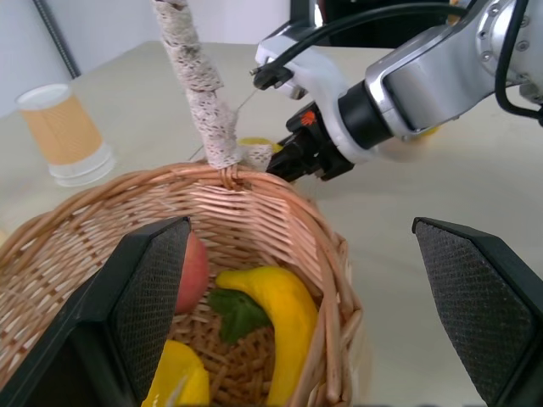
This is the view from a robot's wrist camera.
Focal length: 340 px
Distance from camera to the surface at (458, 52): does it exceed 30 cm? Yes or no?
No.
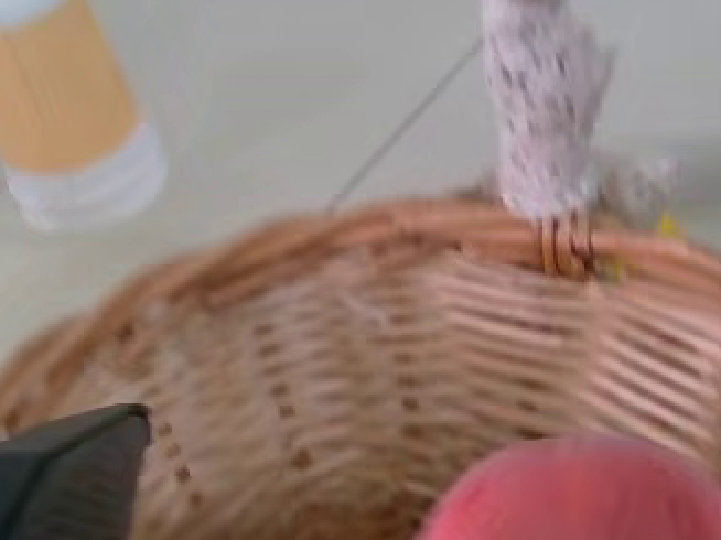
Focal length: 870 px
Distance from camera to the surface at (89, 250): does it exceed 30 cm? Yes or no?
Yes.
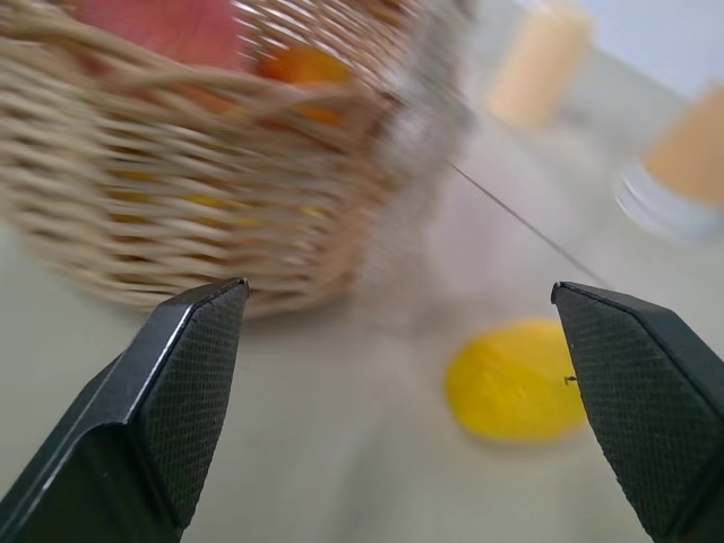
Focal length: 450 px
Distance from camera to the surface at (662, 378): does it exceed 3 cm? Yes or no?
Yes.
